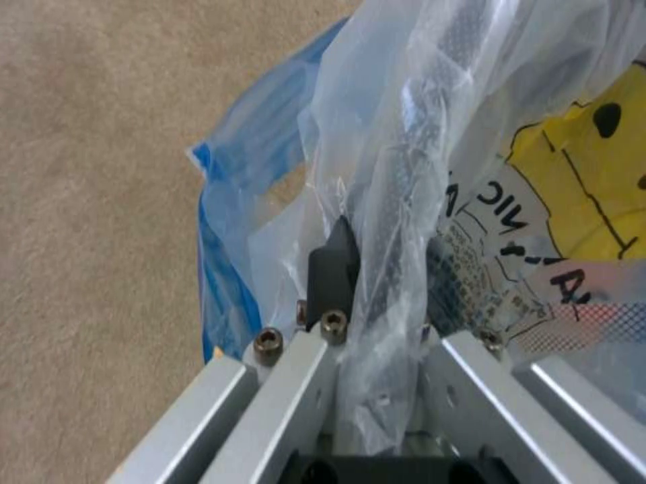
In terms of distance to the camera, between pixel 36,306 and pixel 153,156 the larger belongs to pixel 153,156.
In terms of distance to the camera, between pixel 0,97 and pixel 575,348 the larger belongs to pixel 0,97.
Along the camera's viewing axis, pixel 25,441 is 0.324 m out.
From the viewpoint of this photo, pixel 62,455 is 0.331 m away.
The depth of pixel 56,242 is 0.366 m.
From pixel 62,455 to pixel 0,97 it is 0.314 m.
